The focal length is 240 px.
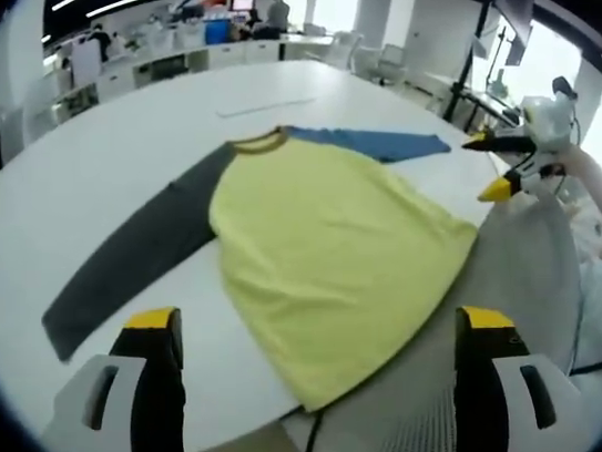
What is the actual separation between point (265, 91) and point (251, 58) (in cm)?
188.6

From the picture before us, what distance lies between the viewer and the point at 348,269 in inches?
10.83

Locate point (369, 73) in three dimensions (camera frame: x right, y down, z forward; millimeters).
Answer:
(1036, -2352, 2972)

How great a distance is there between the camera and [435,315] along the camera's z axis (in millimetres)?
238

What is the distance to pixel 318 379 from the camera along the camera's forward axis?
189mm

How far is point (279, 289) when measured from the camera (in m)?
0.248

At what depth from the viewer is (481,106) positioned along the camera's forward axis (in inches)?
24.57

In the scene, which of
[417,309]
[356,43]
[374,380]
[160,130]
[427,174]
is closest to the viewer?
[374,380]

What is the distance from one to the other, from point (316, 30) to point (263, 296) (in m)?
5.061

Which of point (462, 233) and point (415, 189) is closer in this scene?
point (462, 233)

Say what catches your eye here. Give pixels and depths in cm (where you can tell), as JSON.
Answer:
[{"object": "brownish collar", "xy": [259, 143], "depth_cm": 44.1}, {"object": "white table", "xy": [119, 140]}, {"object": "shirt", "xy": [329, 252], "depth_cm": 29.0}]

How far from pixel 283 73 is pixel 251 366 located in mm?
1018

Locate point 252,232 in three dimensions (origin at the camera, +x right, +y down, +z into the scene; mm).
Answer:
(-63, 8, 300)

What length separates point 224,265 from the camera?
25.9cm

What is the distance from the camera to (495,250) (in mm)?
308

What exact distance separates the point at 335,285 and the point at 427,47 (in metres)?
5.146

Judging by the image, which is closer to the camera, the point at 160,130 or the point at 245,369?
the point at 245,369

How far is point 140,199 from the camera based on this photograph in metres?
0.319
